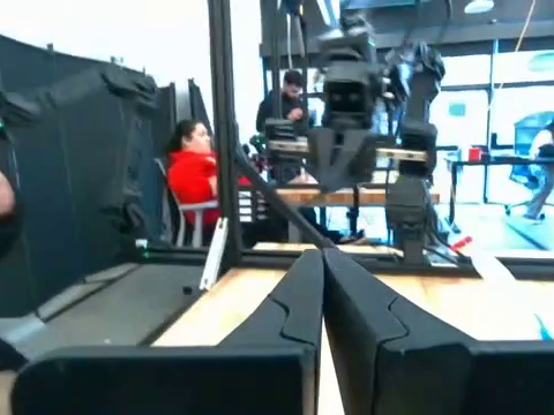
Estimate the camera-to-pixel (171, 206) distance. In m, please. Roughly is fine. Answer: Approx. 2.3 m.
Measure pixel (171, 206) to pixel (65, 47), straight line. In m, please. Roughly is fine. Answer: Approx. 1.6 m.
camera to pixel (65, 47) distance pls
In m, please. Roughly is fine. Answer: Approx. 2.8 m.
